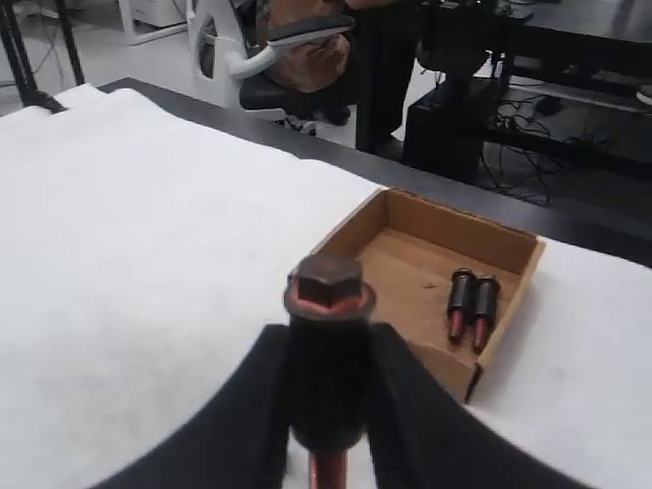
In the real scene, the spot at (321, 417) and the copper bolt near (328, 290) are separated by 2.8 centimeters, point to point.
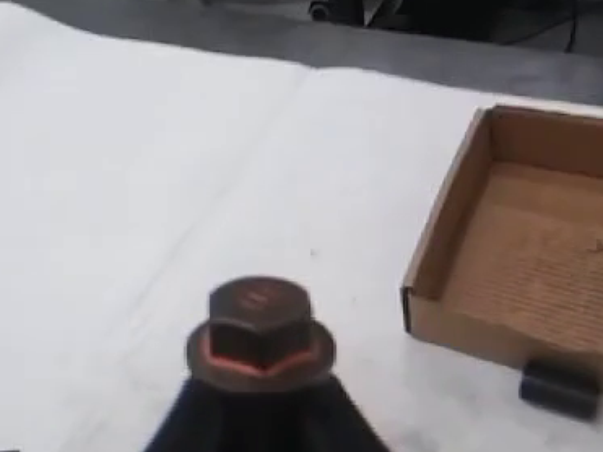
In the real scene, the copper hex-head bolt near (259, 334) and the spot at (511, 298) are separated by 35.7 centimeters, point to point.
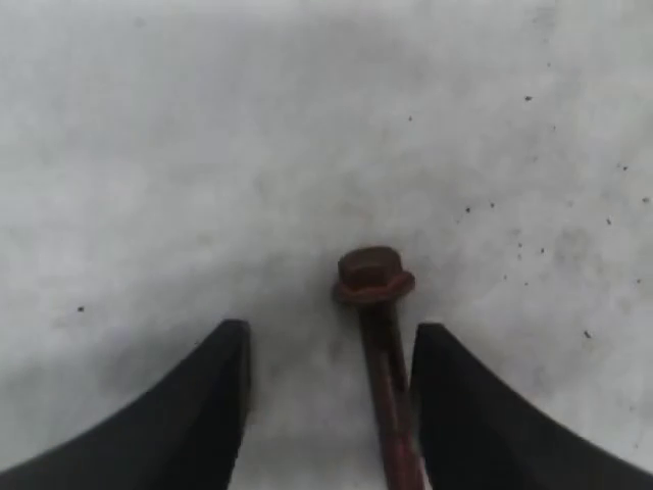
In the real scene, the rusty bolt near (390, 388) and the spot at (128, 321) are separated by 6.6 centimeters, point to point.
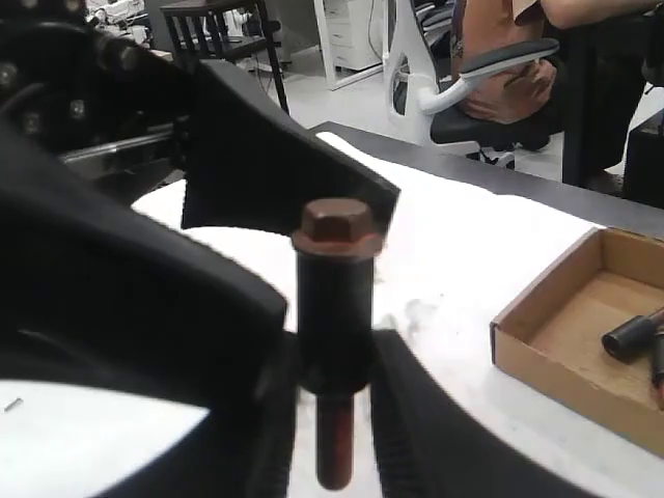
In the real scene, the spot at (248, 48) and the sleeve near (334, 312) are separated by 209.4 centimeters, point to point.
